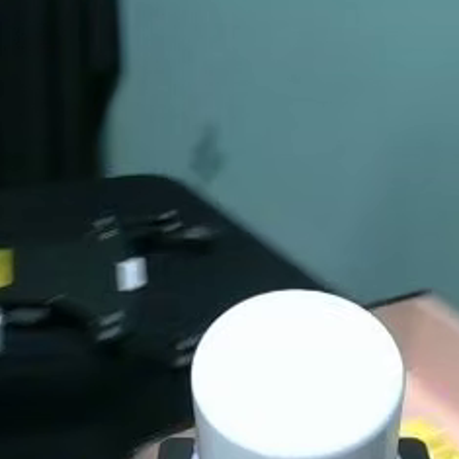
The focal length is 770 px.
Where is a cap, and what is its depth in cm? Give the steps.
Pixel: (297, 372)
Opposite edges: (194, 414), (399, 414)
Size in pixels = 399 − 194 = 205 px
True size ≈ 3.1 cm
Distance from the camera = focal length × true size / size in pixels = 770 × 3.1 / 205 = 11.6 cm
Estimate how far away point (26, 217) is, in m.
0.789
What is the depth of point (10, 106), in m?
1.014
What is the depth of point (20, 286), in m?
0.402
